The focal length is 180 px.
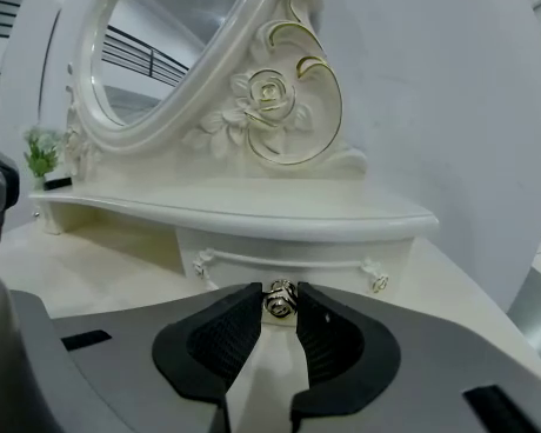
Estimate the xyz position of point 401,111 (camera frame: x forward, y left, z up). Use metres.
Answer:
(0.159, -0.156, 0.122)

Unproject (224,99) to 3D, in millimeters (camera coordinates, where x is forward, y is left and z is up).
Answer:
(193, 60, 147)

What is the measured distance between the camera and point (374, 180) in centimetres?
19.4

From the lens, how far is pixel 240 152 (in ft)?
0.689

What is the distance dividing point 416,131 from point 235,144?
227 millimetres

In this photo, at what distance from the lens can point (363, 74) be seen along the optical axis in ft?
0.504

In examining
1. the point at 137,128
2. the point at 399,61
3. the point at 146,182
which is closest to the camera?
the point at 399,61

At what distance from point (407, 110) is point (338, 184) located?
0.130 metres

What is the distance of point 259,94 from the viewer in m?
0.167

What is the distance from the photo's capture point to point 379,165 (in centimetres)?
18.8

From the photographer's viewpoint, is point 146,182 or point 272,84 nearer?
point 272,84

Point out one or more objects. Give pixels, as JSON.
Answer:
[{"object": "knob", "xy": [280, 301]}]

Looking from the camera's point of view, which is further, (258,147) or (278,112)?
(258,147)

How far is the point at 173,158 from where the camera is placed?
241mm

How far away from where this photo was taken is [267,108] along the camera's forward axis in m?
0.167

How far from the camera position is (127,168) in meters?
0.263

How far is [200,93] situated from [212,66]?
3.7cm

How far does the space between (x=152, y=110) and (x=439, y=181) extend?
0.414 m
